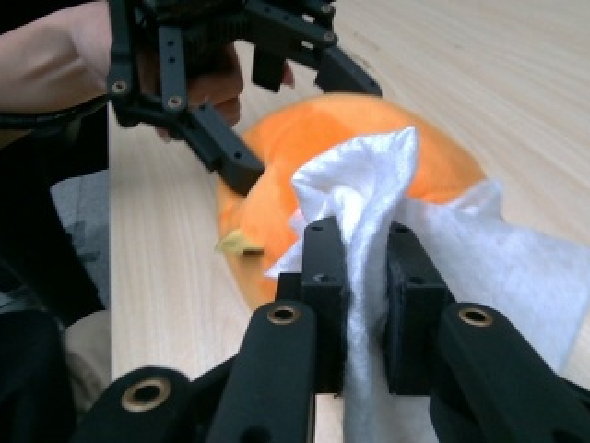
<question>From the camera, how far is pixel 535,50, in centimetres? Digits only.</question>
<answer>33.2</answer>
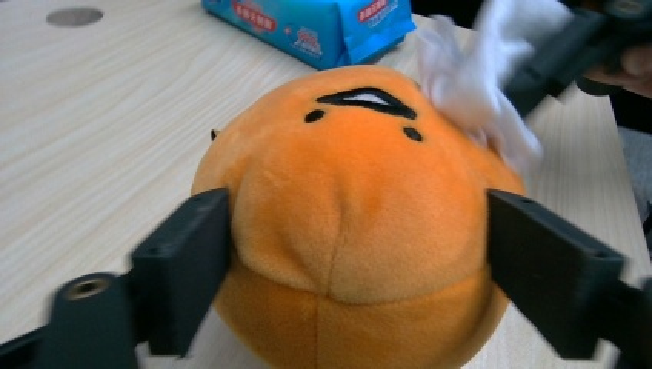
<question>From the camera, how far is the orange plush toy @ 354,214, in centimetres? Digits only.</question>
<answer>7.3</answer>
